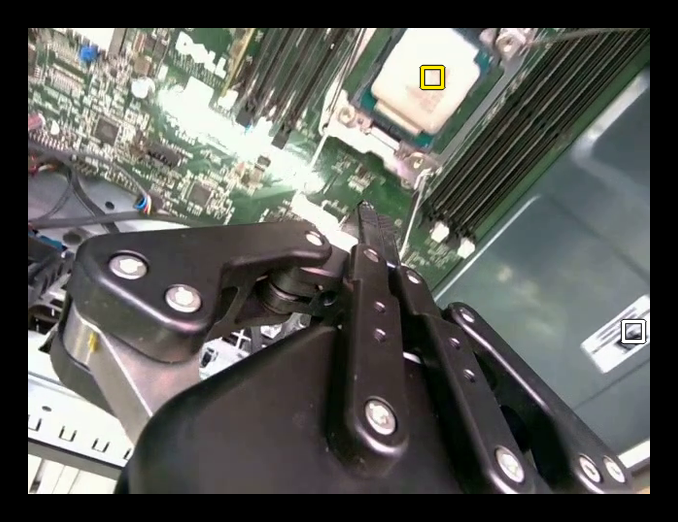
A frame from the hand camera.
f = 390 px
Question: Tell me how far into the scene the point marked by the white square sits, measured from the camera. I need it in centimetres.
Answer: 14.0 cm

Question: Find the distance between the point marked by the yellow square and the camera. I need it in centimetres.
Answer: 18.9 cm

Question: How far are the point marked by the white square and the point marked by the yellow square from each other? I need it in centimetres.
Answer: 14.0 cm

